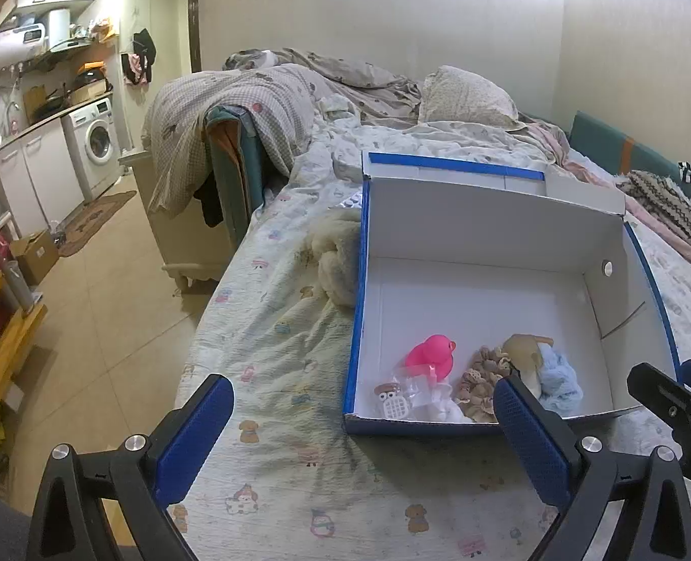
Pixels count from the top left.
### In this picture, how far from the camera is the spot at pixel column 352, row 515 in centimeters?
20.9 centimeters from the camera.

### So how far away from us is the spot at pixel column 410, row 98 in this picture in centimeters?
Depth: 128.6 centimeters.

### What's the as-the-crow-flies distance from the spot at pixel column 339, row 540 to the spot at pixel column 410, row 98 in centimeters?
157.1 centimeters

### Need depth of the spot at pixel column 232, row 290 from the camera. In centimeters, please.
It's about 40.1 centimeters away.

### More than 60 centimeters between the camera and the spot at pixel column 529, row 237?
No

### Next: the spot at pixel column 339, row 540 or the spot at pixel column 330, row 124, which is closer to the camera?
The spot at pixel column 339, row 540, it seems.

